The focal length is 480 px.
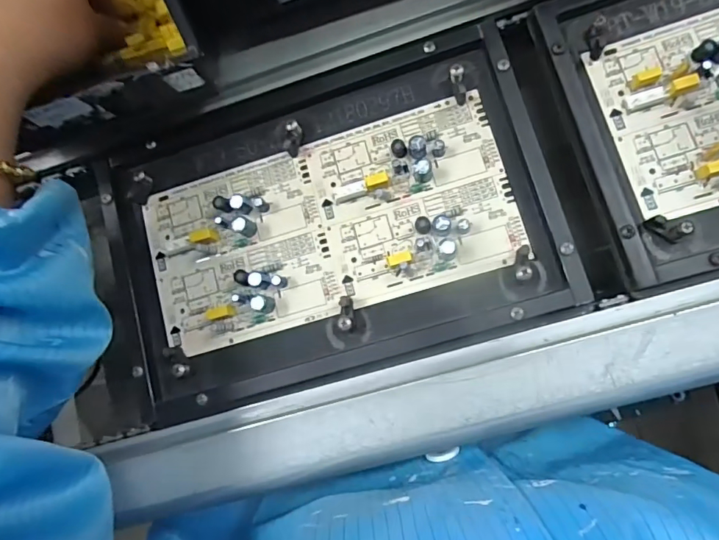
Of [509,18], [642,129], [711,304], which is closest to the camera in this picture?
[711,304]

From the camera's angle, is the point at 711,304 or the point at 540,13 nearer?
the point at 711,304

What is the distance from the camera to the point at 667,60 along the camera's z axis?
26.6cm

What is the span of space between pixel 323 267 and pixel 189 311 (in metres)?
0.089

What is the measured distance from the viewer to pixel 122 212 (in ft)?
0.992

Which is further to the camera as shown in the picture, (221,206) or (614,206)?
(221,206)

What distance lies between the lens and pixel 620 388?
0.239m

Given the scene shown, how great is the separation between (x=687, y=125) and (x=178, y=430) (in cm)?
32.9

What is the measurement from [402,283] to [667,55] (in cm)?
19.5

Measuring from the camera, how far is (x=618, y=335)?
24.1cm

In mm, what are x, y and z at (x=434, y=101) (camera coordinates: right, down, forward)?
(45, -100, 284)

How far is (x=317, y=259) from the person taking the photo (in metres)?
0.282

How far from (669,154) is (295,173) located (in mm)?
210

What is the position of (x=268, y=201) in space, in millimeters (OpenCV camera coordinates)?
(-55, -42, 291)

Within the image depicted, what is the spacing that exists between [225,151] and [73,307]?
0.428ft

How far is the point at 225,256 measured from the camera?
0.963ft

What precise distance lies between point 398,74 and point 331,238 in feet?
0.357

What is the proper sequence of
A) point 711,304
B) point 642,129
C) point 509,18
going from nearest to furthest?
1. point 711,304
2. point 642,129
3. point 509,18

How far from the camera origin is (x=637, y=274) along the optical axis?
0.244 m

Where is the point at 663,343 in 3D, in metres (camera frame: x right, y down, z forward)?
(0.151, 0.037, 0.236)

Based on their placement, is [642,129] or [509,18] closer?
[642,129]

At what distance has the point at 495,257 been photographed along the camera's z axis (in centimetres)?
26.6

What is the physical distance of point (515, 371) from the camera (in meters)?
0.246
